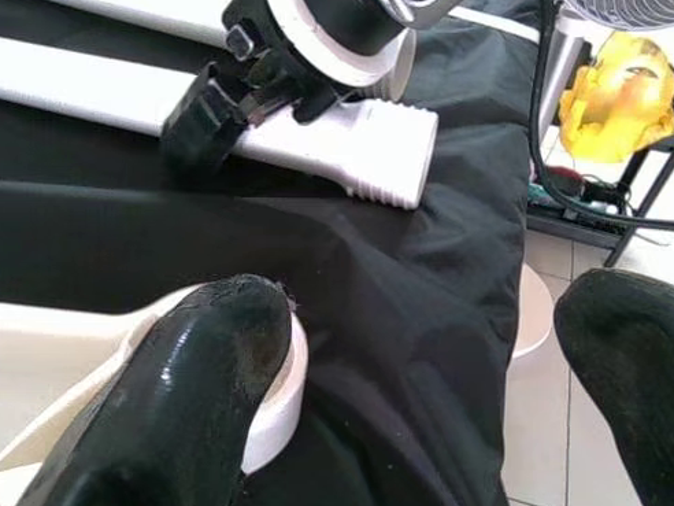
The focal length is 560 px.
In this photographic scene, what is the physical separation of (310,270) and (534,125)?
0.582 ft

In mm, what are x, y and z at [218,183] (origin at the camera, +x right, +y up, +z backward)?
(-56, 33, -270)

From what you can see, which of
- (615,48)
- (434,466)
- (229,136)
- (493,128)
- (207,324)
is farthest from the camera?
(615,48)

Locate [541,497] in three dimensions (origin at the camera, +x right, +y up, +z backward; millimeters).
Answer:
(308, -368, -797)

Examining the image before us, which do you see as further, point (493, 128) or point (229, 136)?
point (493, 128)

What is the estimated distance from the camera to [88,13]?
349mm

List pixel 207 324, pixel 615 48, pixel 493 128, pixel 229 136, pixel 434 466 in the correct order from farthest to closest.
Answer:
1. pixel 615 48
2. pixel 493 128
3. pixel 229 136
4. pixel 434 466
5. pixel 207 324

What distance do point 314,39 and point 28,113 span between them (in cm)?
17.1

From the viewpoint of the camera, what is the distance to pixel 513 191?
29.1 centimetres

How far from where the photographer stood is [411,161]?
0.827ft

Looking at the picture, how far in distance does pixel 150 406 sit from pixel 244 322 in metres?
0.023

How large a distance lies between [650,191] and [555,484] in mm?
560

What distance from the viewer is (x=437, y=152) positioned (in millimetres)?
307

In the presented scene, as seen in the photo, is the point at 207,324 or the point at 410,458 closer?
the point at 207,324

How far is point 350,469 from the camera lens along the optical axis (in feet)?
0.603

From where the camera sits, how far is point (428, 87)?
362mm

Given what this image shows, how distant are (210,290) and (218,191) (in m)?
0.186

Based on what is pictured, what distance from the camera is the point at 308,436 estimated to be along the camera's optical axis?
0.191 meters

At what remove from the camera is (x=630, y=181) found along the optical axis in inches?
40.64

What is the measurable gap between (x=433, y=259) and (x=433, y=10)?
0.339ft

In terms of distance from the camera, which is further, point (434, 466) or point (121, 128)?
point (121, 128)

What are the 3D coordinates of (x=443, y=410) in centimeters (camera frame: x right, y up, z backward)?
(3.9, -5.7, -19.7)

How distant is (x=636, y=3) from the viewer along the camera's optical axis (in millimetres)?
285
